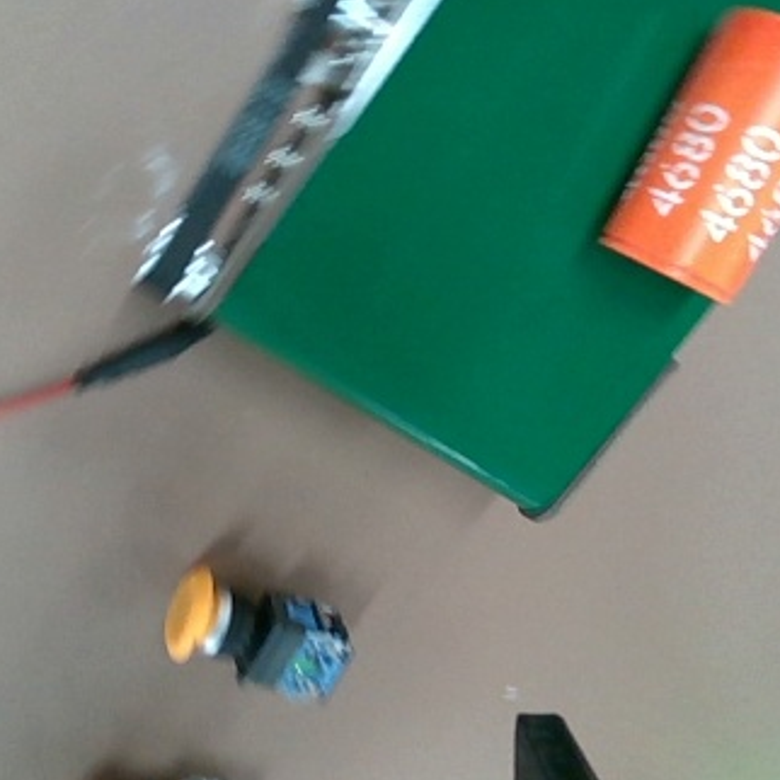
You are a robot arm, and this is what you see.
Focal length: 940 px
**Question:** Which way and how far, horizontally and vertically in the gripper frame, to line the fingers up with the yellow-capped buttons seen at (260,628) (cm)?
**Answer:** Shift 0.9cm left and 6.8cm down.

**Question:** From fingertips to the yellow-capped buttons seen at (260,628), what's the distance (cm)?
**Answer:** The gap is 25.6cm.

